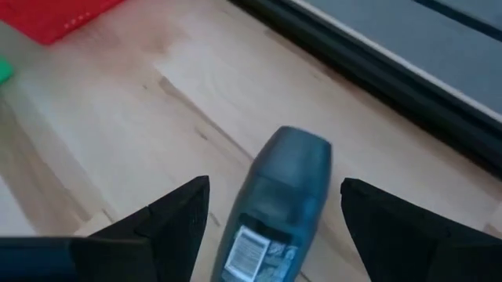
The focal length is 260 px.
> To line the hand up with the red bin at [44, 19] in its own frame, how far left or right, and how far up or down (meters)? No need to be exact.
Left by 0.18 meters; up by 0.08 meters.
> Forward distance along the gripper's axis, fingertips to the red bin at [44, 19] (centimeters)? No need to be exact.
13 centimeters.
